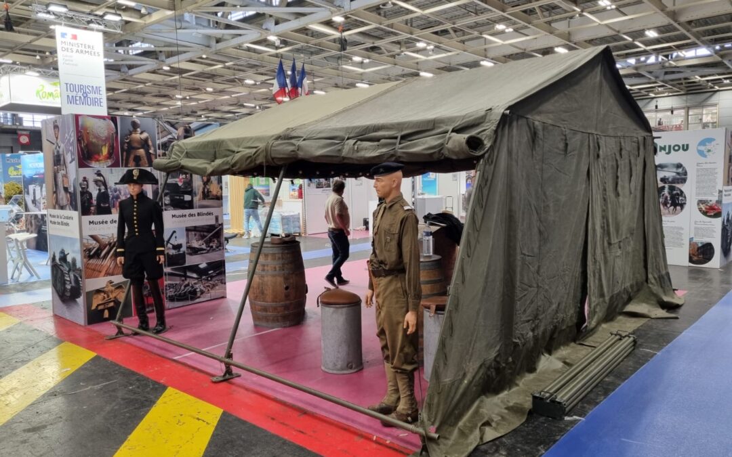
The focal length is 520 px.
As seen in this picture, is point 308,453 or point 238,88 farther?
point 238,88

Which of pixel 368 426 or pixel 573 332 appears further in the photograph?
pixel 573 332

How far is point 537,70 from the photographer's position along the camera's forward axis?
4.77 m

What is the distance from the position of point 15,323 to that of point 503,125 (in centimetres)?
683

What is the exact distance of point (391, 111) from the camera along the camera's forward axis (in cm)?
456

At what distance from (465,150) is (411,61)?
1341 cm

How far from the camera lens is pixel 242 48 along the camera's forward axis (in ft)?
46.3

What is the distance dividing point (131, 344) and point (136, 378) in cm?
112

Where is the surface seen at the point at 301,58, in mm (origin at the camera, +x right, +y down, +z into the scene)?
(-1837, -4829, 14891)

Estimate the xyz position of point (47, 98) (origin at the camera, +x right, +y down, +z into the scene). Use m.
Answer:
(-7.94, -3.24, 13.05)

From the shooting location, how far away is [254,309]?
6434 millimetres

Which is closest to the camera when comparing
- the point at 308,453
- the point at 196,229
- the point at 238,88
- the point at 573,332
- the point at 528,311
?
the point at 308,453

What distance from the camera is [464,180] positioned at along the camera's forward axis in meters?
18.8

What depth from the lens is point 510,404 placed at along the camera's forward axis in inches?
155

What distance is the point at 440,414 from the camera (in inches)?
132

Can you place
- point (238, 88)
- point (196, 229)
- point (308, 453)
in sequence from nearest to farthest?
point (308, 453) → point (196, 229) → point (238, 88)

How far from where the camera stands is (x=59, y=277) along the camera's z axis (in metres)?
6.95

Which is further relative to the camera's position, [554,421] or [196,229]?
[196,229]

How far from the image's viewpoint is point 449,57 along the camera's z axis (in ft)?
50.8

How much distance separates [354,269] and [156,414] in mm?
6668

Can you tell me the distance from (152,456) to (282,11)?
891 cm

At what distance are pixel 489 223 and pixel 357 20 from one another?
936cm

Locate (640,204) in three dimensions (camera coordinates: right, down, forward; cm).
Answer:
(345, -30, 661)
